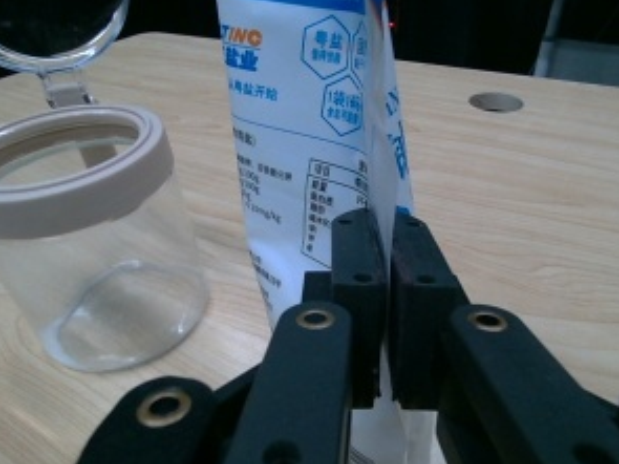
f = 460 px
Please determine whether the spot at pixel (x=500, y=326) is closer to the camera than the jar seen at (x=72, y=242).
Yes
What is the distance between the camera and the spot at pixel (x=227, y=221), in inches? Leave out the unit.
11.5
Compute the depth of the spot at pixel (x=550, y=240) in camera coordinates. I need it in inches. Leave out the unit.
10.0
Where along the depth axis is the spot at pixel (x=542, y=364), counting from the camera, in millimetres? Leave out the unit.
60
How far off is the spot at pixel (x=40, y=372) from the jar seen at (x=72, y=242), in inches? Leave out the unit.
3.3
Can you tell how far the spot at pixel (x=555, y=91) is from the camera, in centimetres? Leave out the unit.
42.8
